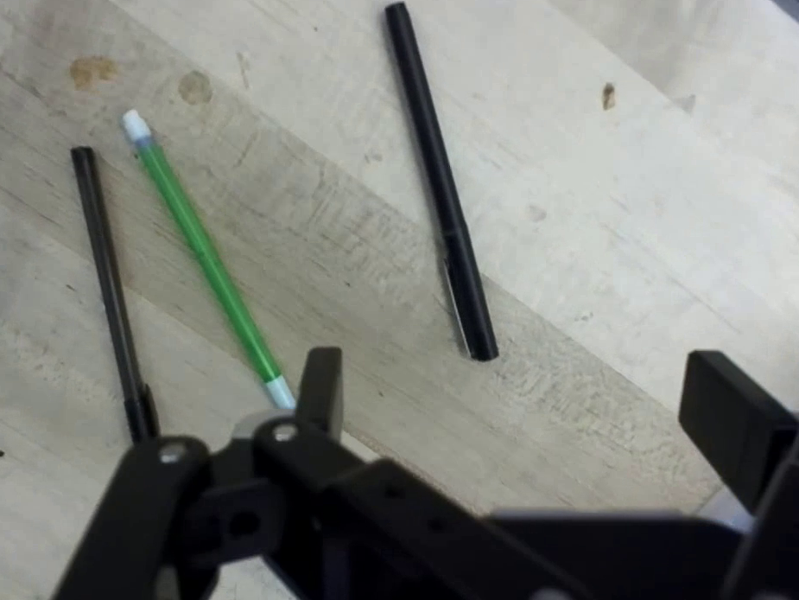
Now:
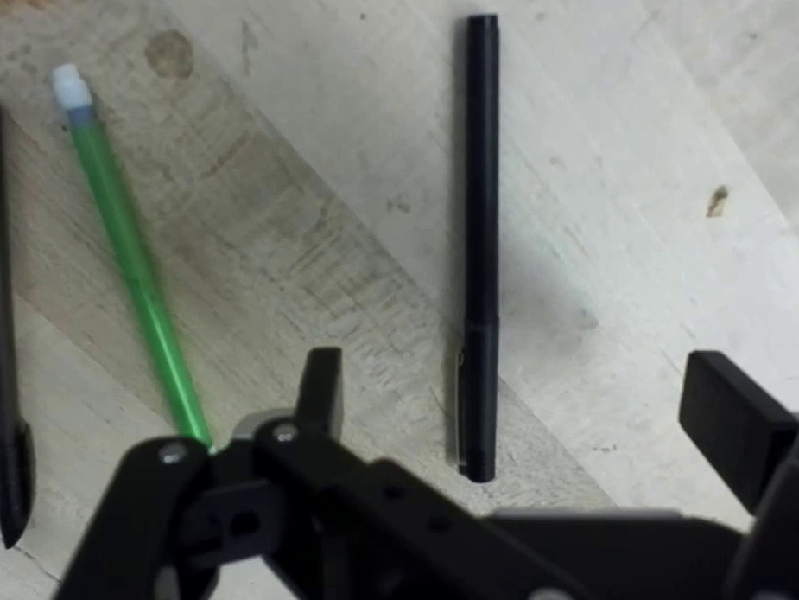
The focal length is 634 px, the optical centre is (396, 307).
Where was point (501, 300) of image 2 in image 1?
[466, 211]
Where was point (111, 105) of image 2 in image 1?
[164, 133]
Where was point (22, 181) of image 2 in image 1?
[115, 202]
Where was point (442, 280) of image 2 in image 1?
[419, 206]
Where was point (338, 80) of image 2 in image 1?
[309, 77]
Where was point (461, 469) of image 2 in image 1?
[473, 358]
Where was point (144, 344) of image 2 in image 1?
[217, 304]
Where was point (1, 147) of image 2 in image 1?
[98, 179]
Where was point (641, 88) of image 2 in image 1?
[524, 27]
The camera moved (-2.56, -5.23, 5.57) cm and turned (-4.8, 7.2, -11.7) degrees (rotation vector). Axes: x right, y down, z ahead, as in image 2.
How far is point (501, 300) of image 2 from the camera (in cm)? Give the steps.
In image 1: (466, 211)
Lens distortion: small
Corrected for the turn = (466, 211) rotated by (4.8, -7.2, 11.7) degrees = (411, 165)
Shift in y = 165 − 300 = -135 px
Pixels from centre = 165 − 307 = -142 px
Depth = (focal length × move down − pixels from centre × move ahead) / shift = (634 × (-5.23) − (-142) × 5.57) / (-135) = (-3315.82 − (-790.94)) / (-135) = -2524.88 / (-135) = 18.7 cm
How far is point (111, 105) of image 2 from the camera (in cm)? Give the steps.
In image 1: (164, 133)
Lens distortion: small
Corrected for the turn = (164, 133) rotated by (4.8, -7.2, 11.7) degrees = (111, 7)
Shift in y = 7 − 105 = -98 px
Pixels from centre = 7 − 307 = -300 px
Depth = (focal length × move down − pixels from centre × move ahead) / shift = (634 × (-5.23) − (-300) × 5.57) / (-98) = (-3315.82 − (-1671)) / (-98) = -1644.82 / (-98) = 16.8 cm
